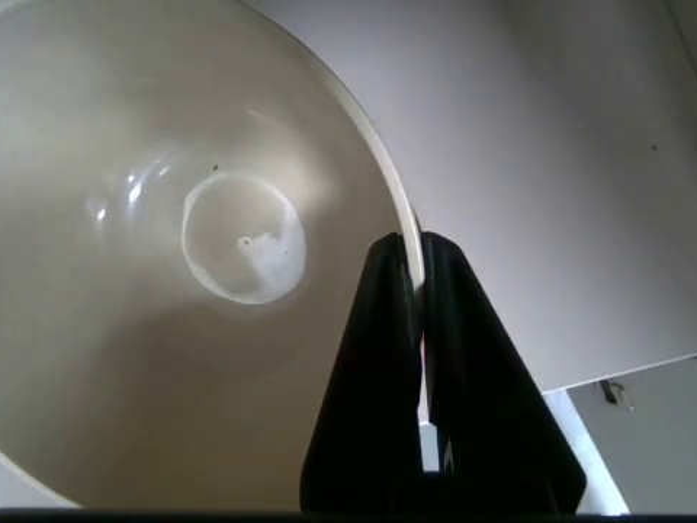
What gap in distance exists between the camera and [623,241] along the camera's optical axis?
228 millimetres

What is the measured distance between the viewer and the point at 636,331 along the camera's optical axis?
22.1 cm

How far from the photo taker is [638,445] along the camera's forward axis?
14.11 inches

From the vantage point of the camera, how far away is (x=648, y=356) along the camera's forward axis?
223 mm

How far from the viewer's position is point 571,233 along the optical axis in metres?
0.23

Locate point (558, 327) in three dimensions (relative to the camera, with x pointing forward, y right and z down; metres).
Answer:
(0.227, 0.103, 0.032)

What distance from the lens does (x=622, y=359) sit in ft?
0.74

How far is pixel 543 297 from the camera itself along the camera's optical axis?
0.23 metres

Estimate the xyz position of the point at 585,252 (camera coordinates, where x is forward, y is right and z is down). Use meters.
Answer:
(0.231, 0.119, -0.005)

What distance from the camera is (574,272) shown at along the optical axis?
0.753ft

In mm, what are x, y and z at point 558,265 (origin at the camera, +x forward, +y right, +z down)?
(232, 106, 2)

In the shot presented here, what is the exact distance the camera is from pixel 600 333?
224mm
